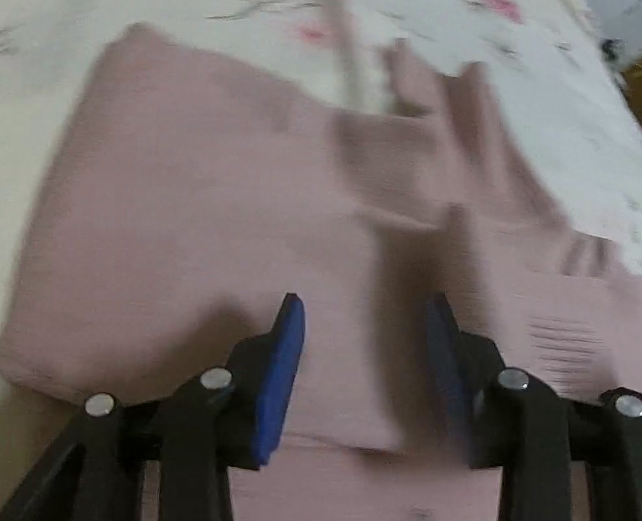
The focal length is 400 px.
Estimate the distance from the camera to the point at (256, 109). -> 7.1 inches.
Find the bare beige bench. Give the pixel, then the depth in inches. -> Bare beige bench not visible.
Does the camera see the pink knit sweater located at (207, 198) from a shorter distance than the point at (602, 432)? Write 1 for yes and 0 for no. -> 0
